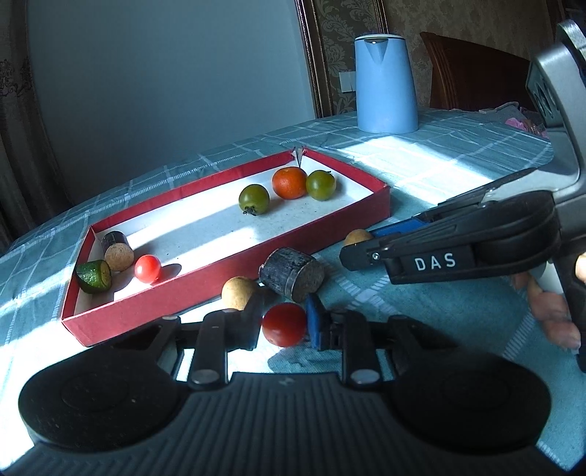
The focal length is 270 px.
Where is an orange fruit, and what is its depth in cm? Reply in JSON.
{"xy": [288, 181], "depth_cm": 31.6}
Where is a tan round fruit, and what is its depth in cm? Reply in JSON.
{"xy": [352, 240], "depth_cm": 20.0}
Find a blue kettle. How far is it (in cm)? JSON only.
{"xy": [385, 86], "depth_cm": 50.7}
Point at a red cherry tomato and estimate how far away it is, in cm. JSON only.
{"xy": [284, 321], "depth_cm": 14.1}
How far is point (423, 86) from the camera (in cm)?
112.6
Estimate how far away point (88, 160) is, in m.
1.002
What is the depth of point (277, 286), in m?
0.184
